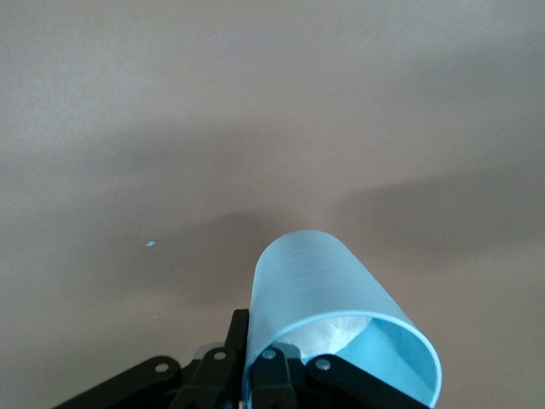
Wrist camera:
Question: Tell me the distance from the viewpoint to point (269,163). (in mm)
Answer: 257 mm

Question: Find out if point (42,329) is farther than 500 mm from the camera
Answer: No

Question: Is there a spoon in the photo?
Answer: No, there is no spoon in view.

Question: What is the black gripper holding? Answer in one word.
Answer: Cup

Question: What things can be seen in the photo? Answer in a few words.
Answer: A light-blue cup, black gripper fingers, a plain greyish surface and a tiny blue speck.

